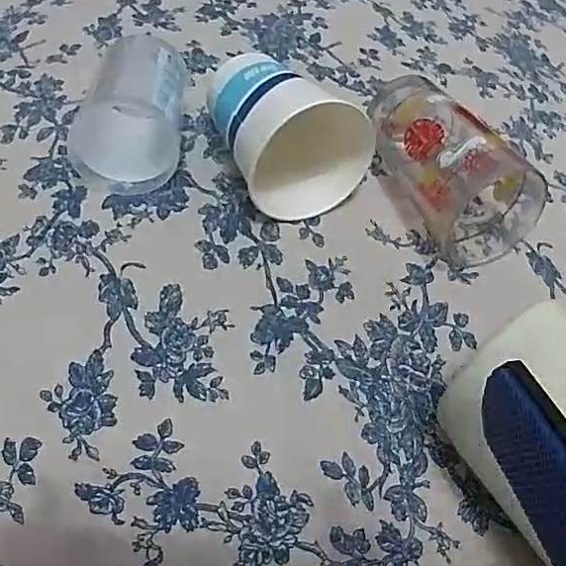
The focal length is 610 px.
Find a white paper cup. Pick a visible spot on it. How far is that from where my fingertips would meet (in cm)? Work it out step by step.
Where the fingertips would meet: at (240, 358), depth ~ 13.1 cm
White paper cup: at (299, 141), depth ~ 29.9 cm
Forward = object depth - fingertip depth = 29.9 - 13.1 = 16.8 cm
Right of the fingertips ~ 2.9 cm
Down from the fingertips ~ -6.3 cm
Total distance = sqrt(forward**2 + right**2 + down**2) = sqrt(16.8**2 + 2.9**2 + (-6.3)**2) = 18.2 cm
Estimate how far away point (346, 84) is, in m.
0.426
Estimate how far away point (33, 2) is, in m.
0.483
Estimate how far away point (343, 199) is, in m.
0.329
